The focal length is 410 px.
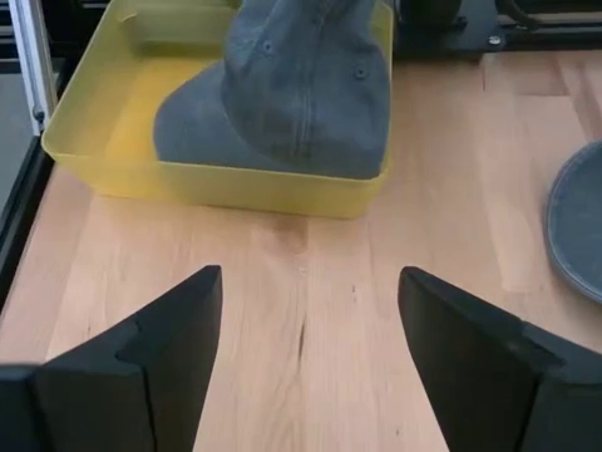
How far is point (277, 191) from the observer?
11.92 inches

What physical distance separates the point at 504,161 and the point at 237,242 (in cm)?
23.8

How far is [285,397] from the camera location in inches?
10.86

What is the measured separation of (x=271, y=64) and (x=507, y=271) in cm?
22.9

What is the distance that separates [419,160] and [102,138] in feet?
0.93

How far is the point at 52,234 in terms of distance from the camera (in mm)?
333

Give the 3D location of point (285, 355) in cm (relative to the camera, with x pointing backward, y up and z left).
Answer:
(-28.8, -9.2, 1.2)

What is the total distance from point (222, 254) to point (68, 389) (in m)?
0.29

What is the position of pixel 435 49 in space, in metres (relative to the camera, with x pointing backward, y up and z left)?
(-0.394, 0.167, -0.127)

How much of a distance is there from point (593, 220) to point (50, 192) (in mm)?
452

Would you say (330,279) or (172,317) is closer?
(172,317)

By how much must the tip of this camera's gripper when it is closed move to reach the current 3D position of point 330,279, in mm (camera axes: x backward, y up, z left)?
(-205, -22, -20)

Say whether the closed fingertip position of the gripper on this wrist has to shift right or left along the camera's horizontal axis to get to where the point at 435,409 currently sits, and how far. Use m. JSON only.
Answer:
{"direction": "right", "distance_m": 0.027}

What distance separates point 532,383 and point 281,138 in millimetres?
242

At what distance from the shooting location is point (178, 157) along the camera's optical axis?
0.31 meters

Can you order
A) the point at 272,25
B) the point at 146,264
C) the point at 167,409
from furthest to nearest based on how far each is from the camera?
the point at 146,264
the point at 272,25
the point at 167,409

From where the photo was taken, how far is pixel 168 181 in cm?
30.9

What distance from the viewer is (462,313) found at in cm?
7.9

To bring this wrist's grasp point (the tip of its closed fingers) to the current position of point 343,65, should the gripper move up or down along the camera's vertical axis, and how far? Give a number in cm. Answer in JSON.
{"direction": "up", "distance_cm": 12.4}

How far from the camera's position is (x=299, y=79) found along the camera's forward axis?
0.885ft

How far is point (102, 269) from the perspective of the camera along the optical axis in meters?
0.32

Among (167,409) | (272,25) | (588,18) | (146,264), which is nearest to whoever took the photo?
(167,409)

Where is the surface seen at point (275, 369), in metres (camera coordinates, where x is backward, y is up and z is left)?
(-0.284, -0.100, 0.019)

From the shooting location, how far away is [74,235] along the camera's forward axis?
0.33m

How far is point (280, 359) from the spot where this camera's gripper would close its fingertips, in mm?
194

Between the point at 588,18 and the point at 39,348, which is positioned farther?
the point at 588,18

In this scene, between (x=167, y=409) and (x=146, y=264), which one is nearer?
(x=167, y=409)
